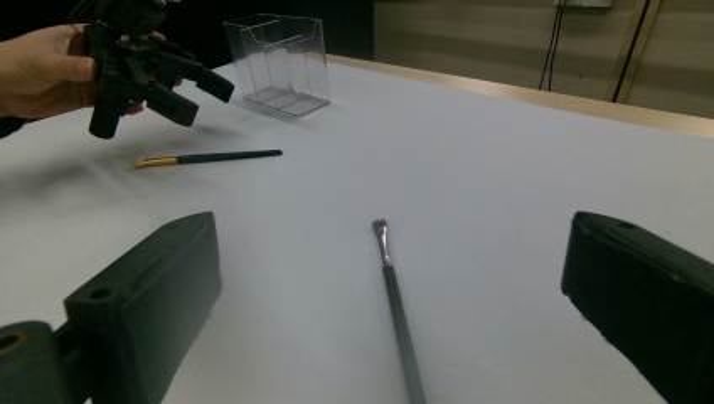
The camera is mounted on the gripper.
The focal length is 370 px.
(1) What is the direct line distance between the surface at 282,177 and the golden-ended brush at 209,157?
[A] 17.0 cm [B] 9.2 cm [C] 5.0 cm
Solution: B
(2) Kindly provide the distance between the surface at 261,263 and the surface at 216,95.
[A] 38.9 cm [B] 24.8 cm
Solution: B
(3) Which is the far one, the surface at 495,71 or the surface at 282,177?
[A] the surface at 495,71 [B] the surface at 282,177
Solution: A
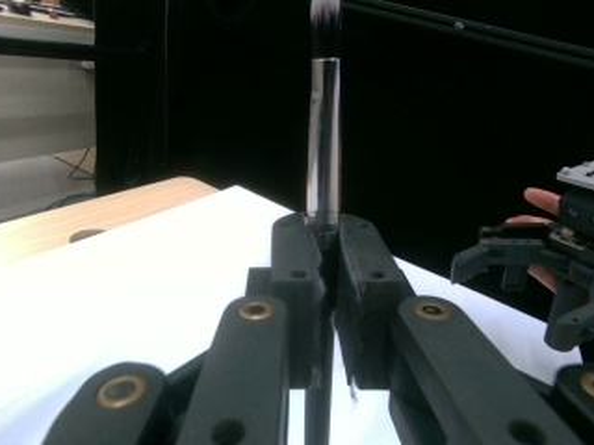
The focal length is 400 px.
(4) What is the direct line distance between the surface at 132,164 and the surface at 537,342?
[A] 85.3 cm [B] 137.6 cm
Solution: B
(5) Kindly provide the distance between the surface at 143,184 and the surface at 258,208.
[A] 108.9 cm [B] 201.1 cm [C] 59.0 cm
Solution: A
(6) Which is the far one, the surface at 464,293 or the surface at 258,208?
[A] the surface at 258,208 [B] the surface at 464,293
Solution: A
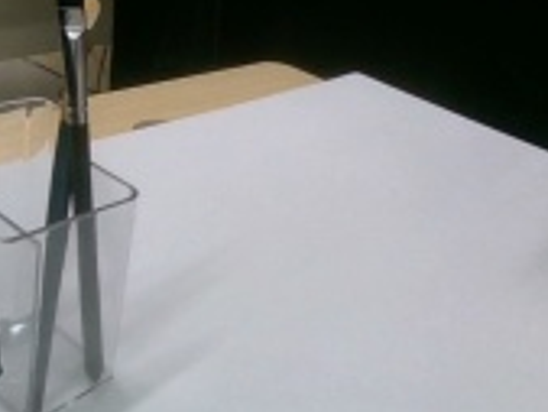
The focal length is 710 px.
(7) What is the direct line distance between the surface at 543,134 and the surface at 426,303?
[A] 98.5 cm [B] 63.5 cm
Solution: A
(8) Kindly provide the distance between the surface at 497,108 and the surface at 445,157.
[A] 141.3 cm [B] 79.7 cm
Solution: B
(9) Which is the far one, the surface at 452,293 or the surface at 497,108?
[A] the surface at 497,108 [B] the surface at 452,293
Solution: A
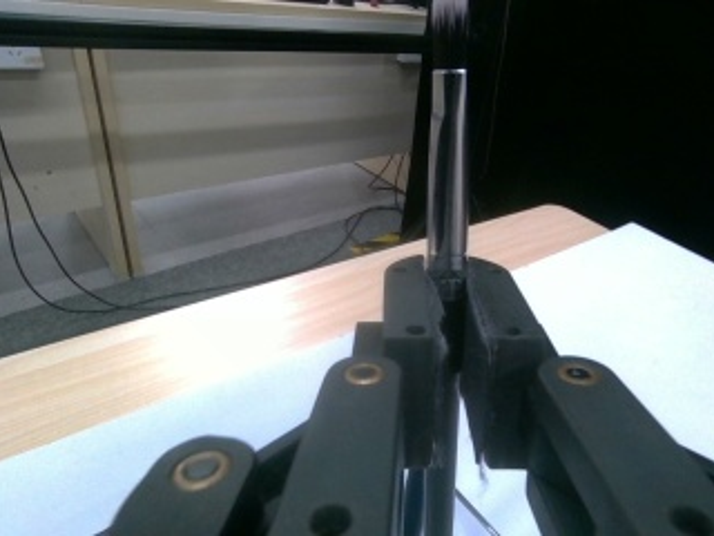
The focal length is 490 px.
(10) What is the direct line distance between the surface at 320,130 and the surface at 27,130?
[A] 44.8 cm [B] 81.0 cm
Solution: B
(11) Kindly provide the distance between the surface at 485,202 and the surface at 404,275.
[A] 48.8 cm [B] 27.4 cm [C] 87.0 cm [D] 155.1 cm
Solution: D
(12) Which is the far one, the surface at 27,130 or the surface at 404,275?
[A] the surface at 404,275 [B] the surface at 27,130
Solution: B
